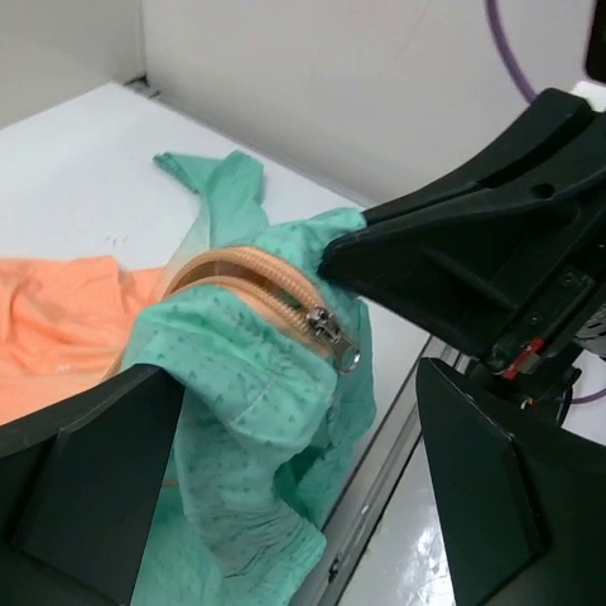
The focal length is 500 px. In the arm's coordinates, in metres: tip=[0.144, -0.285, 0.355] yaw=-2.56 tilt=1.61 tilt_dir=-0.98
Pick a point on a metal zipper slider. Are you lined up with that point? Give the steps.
Metal zipper slider: pixel (322, 321)
Where the gripper would land, going straight down: (295, 370)
Gap right in the image ≈ 0.007 m
Gap up in the image ≈ 0.014 m
Image right, in the arm's axes = (cos(yaw), sin(yaw)) = (cos(-2.56), sin(-2.56)) = (-0.836, -0.549)
Image up, in the arm's axes = (-sin(yaw), cos(yaw)) = (0.549, -0.836)
Move = gap right · image right + gap up · image up = 0.007 · (-0.836, -0.549) + 0.014 · (0.549, -0.836) = (0.002, -0.016) m
Target = tip + move = (0.144, -0.285) + (0.002, -0.016) = (0.146, -0.301) m
Length of the move = √(0.002² + (-0.016)²) = 0.016 m
Lined up (within 0.02 m)? 0.016 < 0.02, so yes
